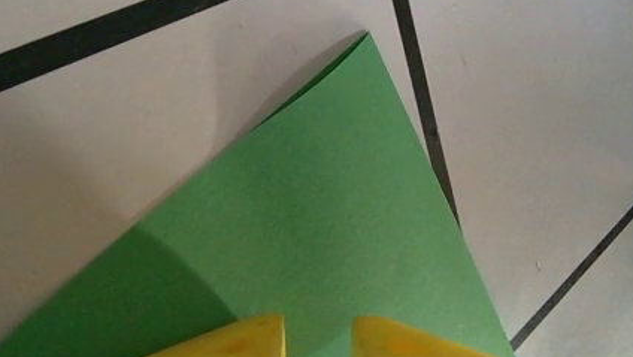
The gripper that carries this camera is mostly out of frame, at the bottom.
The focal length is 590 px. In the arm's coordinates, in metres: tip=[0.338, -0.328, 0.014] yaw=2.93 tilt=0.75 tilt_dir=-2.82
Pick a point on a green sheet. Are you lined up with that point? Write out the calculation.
Green sheet: at (320, 223)
Spot straight below the gripper: (293, 331)
Error right in the picture ≈ 0.004 m
Error up in the picture ≈ 0.017 m
Picture right, in the arm's axes = (cos(yaw), sin(yaw)) = (cos(2.93), sin(2.93)) = (-0.978, 0.210)
Picture up, in the arm's axes = (-sin(yaw), cos(yaw)) = (-0.210, -0.978)
Move = error right × picture right + error up × picture up = 0.004 × (-0.978, 0.210) + 0.017 × (-0.210, -0.978) = (-0.007, -0.016) m
New position = tip + move = (0.338, -0.328) + (-0.007, -0.016) = (0.331, -0.344) m
Length of the move = √((-0.007)² + (-0.016)²) = 0.017 m
Lined up (within 0.02 m)? 0.017 < 0.02, so yes
